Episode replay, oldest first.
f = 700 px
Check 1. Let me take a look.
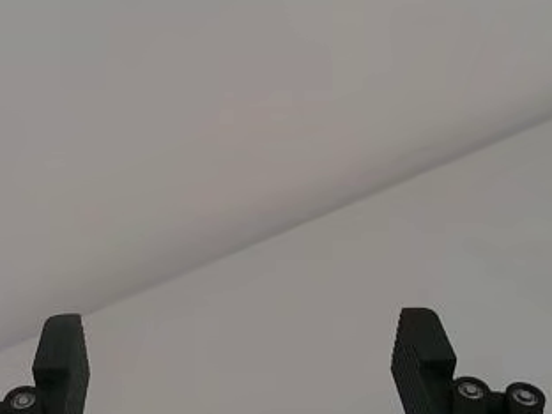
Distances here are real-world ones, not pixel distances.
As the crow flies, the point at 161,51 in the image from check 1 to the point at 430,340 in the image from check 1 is 31.4 cm.
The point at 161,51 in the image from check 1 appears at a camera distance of 43.4 cm.
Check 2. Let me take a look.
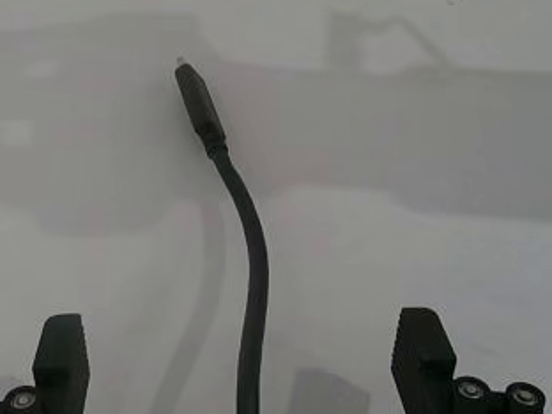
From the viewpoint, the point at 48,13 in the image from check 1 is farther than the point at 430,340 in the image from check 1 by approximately 23.5 cm.
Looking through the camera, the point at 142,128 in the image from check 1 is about 44.1 cm away.
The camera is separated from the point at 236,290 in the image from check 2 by 22.8 cm.
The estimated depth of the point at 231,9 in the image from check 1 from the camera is 44.8 cm.
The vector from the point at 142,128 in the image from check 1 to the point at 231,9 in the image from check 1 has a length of 9.2 cm.
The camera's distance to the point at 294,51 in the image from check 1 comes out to 47.2 cm.
